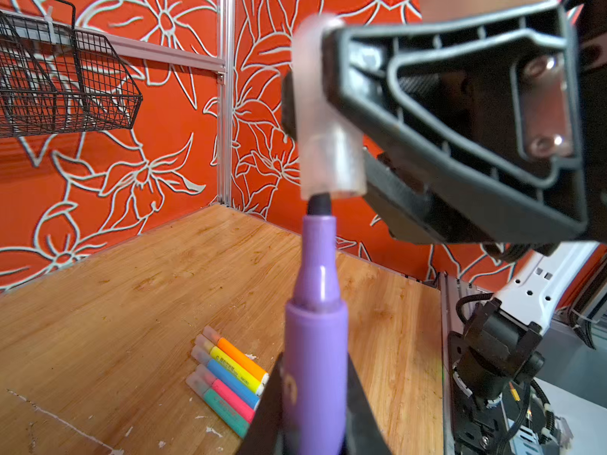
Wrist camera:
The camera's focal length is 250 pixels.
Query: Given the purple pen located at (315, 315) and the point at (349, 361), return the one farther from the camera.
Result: point at (349, 361)
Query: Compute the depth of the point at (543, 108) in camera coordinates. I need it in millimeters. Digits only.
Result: 73
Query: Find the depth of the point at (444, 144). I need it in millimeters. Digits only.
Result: 60
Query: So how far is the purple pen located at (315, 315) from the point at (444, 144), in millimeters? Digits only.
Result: 48
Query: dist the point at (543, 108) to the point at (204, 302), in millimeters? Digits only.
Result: 521
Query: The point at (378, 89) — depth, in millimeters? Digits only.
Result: 55
